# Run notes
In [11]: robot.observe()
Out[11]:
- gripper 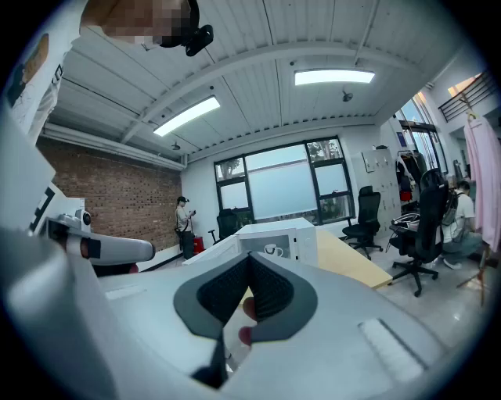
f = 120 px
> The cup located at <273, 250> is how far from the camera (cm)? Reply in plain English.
From where the picture was taken, the cup located at <273, 250> is about 64 cm away.
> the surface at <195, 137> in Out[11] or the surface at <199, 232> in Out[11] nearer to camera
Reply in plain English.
From the camera's viewpoint, the closer of the surface at <195, 137> in Out[11] and the surface at <199, 232> in Out[11] is the surface at <195, 137> in Out[11].
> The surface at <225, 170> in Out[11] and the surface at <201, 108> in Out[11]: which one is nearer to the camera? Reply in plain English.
Out of the surface at <225, 170> in Out[11] and the surface at <201, 108> in Out[11], closest to the camera is the surface at <201, 108> in Out[11].
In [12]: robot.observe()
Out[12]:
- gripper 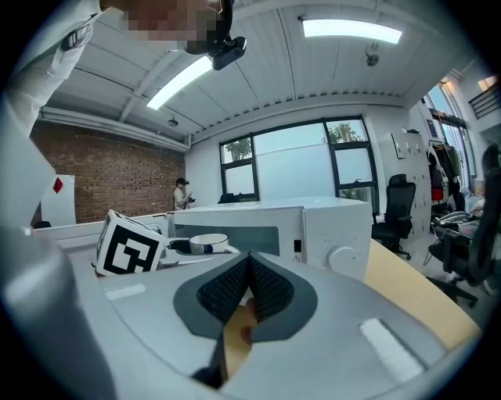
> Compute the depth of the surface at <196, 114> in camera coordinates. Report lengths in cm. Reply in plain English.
In this image, the depth of the surface at <196, 114> is roughly 210 cm.
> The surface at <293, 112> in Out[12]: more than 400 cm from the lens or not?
no
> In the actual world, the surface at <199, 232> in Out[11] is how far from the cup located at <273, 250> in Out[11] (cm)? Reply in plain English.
The 3D distance between the surface at <199, 232> in Out[11] and the cup located at <273, 250> in Out[11] comes to 322 cm.
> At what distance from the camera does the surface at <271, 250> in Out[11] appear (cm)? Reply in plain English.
The camera is separated from the surface at <271, 250> in Out[11] by 64 cm.
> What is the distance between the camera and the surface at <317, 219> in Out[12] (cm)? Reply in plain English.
The z-distance from the camera to the surface at <317, 219> in Out[12] is 15 cm.
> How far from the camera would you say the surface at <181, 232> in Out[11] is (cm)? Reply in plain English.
From the lens, the surface at <181, 232> in Out[11] is about 241 cm away.
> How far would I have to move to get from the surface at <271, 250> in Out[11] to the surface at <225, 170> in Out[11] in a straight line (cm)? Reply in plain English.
A string stretched from the surface at <271, 250> in Out[11] to the surface at <225, 170> in Out[11] would measure 305 cm.
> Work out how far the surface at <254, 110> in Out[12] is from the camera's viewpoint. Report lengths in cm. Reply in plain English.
The surface at <254, 110> in Out[12] is at a depth of 223 cm.
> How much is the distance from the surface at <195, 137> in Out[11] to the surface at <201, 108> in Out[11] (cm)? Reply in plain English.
Taking depth into account, the surface at <195, 137> in Out[11] and the surface at <201, 108> in Out[11] are 134 cm apart.
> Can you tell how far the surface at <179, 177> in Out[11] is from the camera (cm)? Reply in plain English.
The distance between the lens and the surface at <179, 177> in Out[11] is 339 cm.
